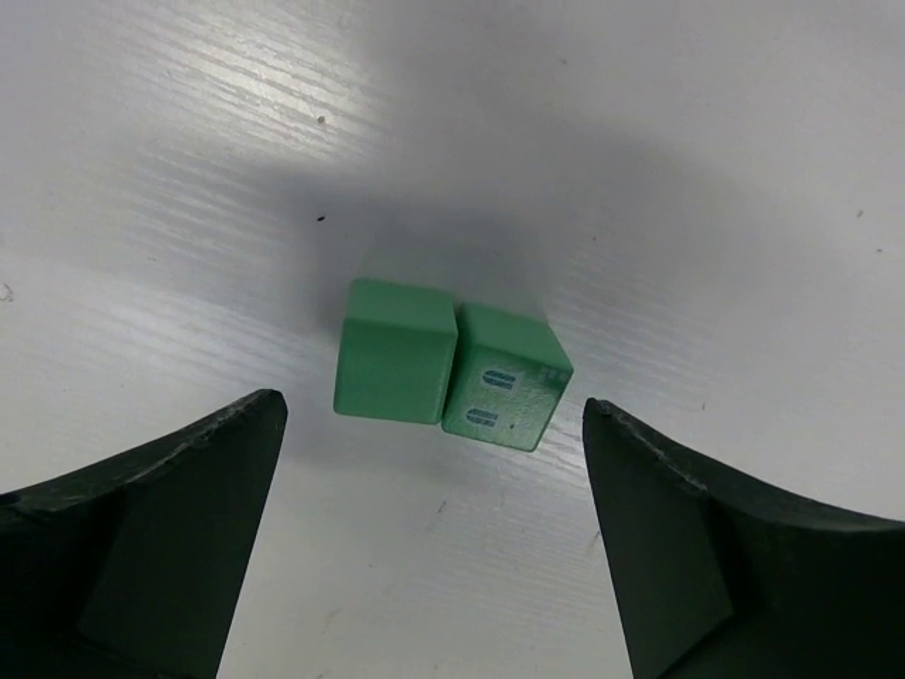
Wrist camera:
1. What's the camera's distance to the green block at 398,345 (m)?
~0.144 m
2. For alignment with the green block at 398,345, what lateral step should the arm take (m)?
left: 0.008 m
